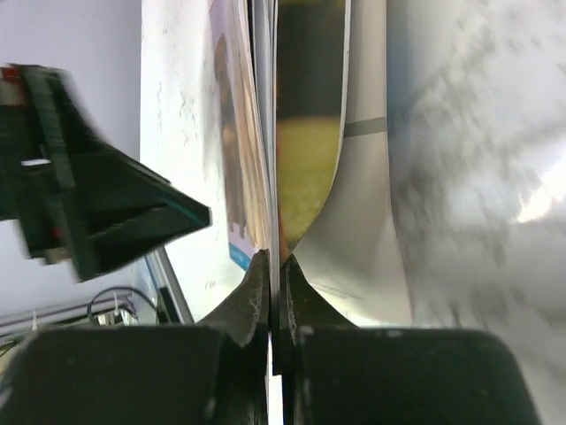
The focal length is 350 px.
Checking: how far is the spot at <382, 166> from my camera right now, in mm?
approximately 130mm
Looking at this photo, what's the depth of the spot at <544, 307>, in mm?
approximately 90mm
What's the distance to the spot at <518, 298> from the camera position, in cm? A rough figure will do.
approximately 10cm
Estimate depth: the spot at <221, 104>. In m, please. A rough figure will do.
approximately 0.24m
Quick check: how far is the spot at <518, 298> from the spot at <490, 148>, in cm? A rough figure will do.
approximately 4cm
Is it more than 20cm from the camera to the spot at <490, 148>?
no
